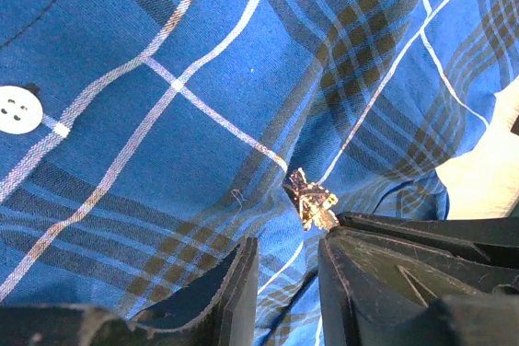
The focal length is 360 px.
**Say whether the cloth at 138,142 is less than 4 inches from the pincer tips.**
Yep.

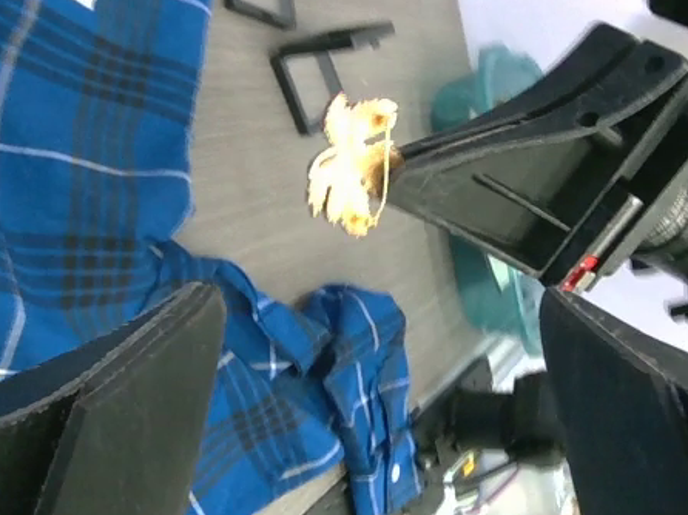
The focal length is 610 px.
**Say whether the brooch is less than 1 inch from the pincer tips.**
Nope.

